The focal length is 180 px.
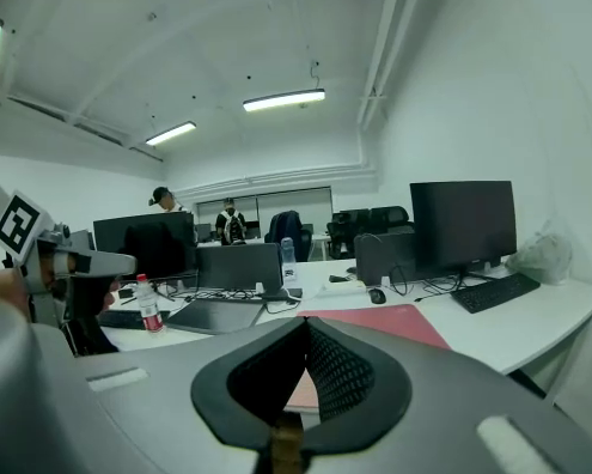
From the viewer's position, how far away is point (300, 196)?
4000mm

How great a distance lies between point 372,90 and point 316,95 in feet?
2.871

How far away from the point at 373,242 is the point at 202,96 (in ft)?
11.698

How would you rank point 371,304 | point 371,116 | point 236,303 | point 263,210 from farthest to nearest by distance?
point 263,210
point 371,116
point 236,303
point 371,304

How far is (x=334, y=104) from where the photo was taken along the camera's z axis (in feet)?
9.506

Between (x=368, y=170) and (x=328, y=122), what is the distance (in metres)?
1.313

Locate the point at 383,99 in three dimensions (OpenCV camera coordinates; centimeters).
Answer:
(148.1, -235.5, 241.0)

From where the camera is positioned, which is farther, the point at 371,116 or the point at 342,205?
the point at 342,205

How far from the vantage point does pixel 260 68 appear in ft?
6.669

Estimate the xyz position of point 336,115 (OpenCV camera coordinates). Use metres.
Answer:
(0.827, -2.532, 3.236)

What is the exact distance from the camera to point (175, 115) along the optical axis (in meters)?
2.755

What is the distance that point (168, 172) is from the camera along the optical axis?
13.780ft

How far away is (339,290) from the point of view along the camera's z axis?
0.775 meters

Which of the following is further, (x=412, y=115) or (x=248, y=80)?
(x=248, y=80)

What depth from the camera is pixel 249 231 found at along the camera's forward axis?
4146 millimetres

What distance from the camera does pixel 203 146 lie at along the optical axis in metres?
3.887

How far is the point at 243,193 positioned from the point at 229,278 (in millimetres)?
3576

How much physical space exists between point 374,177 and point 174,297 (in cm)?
384.4

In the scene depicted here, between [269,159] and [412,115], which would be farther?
[269,159]

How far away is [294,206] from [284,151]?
1.232 meters

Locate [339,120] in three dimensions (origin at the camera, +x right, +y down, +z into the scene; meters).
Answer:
(0.872, -2.414, 3.238)

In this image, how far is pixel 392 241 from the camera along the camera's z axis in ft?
2.409

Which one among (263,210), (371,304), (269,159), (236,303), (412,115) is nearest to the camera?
(371,304)
